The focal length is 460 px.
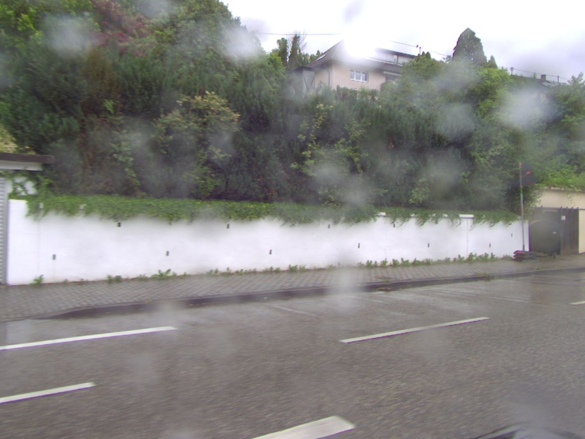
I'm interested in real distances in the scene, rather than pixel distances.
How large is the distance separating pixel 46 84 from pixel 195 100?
130 inches

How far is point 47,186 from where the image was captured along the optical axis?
9.35 metres

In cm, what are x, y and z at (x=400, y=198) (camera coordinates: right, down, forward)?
(351, -66, 1558)

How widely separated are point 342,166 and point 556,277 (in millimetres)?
6214

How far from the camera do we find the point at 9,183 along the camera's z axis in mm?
8835

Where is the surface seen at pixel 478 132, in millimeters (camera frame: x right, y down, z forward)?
(6640, -3027, 17347)

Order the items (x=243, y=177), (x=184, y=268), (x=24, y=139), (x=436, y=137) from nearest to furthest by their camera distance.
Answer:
1. (x=24, y=139)
2. (x=184, y=268)
3. (x=243, y=177)
4. (x=436, y=137)

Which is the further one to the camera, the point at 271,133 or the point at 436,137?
the point at 436,137

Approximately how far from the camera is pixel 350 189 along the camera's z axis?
1436cm

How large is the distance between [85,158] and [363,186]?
8262 millimetres

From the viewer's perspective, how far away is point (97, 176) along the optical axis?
9.88m

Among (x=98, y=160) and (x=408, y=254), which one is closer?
(x=98, y=160)

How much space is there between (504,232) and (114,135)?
1495 cm

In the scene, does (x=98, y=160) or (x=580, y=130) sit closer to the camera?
(x=98, y=160)

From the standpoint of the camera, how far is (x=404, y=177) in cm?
1562

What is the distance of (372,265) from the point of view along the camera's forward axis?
564 inches

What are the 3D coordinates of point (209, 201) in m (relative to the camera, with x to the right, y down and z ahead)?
(-2.04, -0.43, 11.17)

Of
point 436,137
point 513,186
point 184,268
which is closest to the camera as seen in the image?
point 184,268

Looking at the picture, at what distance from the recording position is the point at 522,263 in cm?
1609

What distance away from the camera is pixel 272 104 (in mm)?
12395

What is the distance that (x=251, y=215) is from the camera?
1186 cm

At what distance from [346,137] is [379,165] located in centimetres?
184

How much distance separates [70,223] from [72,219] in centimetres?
11
